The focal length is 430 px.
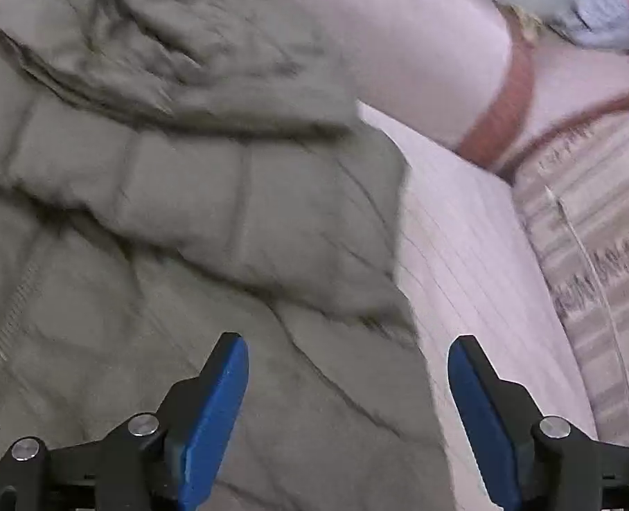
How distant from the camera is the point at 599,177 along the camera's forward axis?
0.563 metres

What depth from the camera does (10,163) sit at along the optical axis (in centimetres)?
18.7

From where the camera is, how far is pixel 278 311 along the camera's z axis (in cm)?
26.5

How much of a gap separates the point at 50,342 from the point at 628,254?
0.652 m

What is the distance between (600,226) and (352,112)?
1.537 ft

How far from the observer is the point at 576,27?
0.656m

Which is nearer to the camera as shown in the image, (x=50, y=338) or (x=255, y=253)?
(x=50, y=338)

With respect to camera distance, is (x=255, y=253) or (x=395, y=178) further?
(x=395, y=178)

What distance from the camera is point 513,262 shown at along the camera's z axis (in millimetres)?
567

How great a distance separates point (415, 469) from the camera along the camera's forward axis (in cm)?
22.5

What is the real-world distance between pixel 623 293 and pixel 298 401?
1.652ft

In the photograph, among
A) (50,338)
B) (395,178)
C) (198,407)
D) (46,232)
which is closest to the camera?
(198,407)

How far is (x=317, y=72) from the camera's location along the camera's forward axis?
1.003 feet

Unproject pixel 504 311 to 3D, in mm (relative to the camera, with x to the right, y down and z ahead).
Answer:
(231, 71, 483)

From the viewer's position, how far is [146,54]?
238mm

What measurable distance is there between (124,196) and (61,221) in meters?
0.044

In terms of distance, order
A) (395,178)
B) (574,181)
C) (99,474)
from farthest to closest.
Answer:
(574,181) → (395,178) → (99,474)

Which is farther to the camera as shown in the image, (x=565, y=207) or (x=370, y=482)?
(x=565, y=207)

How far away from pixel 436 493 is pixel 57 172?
283 mm

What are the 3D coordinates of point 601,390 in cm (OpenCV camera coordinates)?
(37.8, 18.8, 45.5)

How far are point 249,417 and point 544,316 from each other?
48.4 centimetres

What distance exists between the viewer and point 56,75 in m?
0.204

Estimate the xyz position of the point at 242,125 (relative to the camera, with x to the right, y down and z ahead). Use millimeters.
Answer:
(-48, -84, 267)
